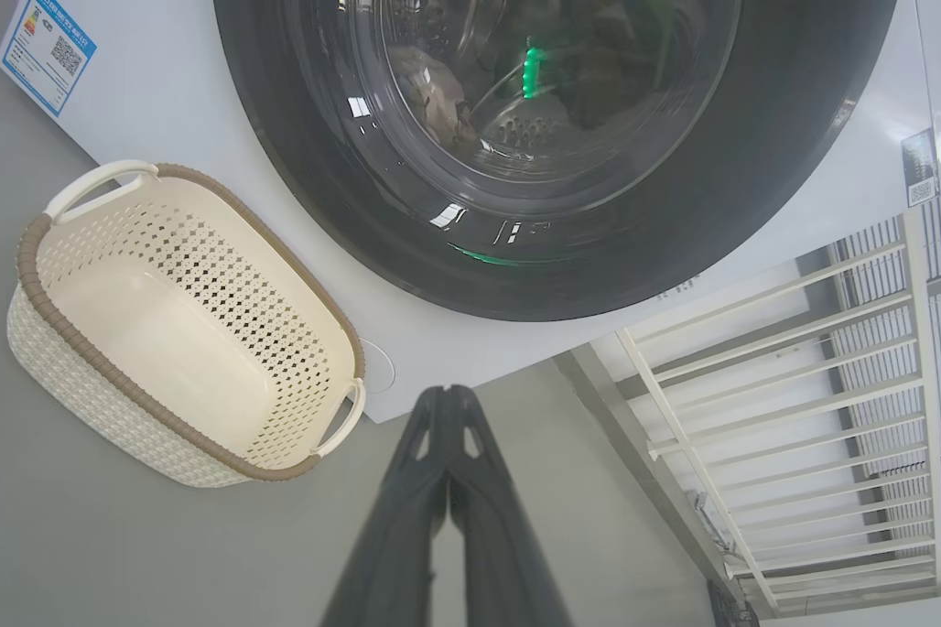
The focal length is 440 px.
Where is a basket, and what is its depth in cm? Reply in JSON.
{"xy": [177, 329], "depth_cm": 48.6}
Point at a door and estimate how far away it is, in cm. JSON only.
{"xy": [385, 210], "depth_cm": 39.0}
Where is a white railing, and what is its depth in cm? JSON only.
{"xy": [789, 411], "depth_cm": 153.9}
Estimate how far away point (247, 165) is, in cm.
42.4
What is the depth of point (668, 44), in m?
0.32
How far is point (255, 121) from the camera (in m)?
0.36
